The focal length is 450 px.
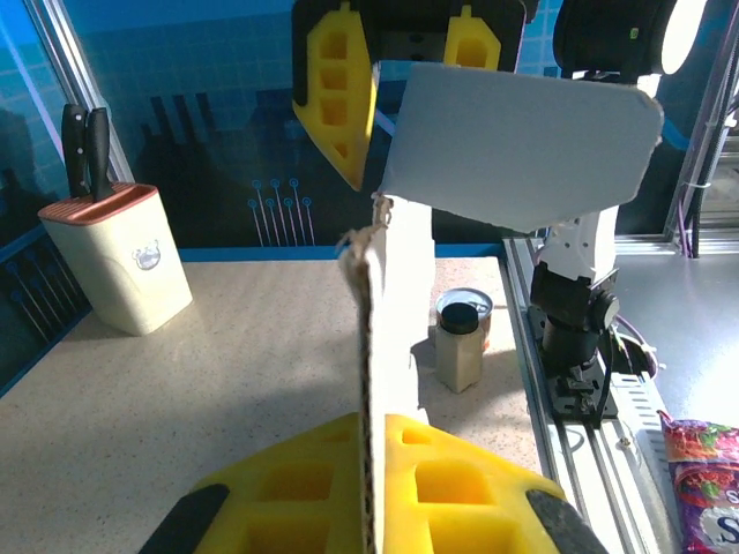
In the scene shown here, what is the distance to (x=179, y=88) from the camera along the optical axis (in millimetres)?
771

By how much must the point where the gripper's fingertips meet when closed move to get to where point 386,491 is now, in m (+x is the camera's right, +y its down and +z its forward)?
(0.001, -0.004, -0.031)

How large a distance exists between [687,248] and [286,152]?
0.705 metres

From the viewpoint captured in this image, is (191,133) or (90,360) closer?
(90,360)

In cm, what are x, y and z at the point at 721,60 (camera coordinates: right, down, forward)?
(49.0, -30.0, 62.0)

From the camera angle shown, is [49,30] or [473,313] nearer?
[473,313]

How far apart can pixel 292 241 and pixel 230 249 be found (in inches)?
5.28

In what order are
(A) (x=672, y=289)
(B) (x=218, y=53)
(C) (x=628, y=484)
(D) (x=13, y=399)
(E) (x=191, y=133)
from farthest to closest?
(E) (x=191, y=133)
(B) (x=218, y=53)
(A) (x=672, y=289)
(D) (x=13, y=399)
(C) (x=628, y=484)

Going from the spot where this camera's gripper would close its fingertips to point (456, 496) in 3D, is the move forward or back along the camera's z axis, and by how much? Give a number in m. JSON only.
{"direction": "back", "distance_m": 0.023}

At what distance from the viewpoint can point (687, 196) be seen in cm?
71.6

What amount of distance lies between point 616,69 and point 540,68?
0.299 m

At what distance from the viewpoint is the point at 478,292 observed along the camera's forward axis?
610 mm

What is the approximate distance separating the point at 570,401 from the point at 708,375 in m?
0.180

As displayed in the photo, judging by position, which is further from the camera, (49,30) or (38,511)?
(49,30)

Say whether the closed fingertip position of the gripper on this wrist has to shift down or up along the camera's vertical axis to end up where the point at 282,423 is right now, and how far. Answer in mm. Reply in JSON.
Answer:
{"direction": "down", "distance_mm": 141}

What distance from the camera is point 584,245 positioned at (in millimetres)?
454

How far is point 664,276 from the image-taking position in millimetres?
702

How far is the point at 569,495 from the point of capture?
1.399 ft

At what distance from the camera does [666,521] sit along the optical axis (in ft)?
1.309

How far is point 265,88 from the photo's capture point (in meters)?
0.753

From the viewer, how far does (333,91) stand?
0.169m

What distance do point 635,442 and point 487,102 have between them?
0.496 meters

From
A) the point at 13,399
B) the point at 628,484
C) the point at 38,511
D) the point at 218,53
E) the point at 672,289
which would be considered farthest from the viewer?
the point at 218,53

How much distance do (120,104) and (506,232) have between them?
740mm

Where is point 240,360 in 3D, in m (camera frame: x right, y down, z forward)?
(-0.182, 0.119, 0.634)

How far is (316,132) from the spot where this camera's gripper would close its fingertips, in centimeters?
12.3

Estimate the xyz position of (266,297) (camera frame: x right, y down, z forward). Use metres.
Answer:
(-0.175, 0.035, 0.762)
